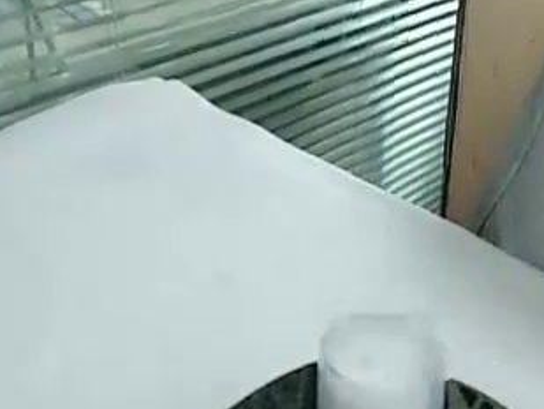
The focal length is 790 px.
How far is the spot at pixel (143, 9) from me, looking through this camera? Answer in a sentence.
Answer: From the lens, the spot at pixel (143, 9) is about 84.3 centimeters away.
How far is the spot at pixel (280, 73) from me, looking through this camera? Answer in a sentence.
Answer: From the lens, the spot at pixel (280, 73) is about 101.0 centimeters away.
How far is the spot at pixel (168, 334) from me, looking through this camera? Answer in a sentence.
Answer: From the lens, the spot at pixel (168, 334) is about 52.3 centimeters away.
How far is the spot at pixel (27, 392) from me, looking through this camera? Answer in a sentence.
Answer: From the lens, the spot at pixel (27, 392) is about 48.8 centimeters away.
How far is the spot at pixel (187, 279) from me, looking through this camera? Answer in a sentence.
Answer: From the lens, the spot at pixel (187, 279) is about 56.8 centimeters away.
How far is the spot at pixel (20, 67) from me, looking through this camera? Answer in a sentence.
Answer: From the lens, the spot at pixel (20, 67) is about 78.5 centimeters away.
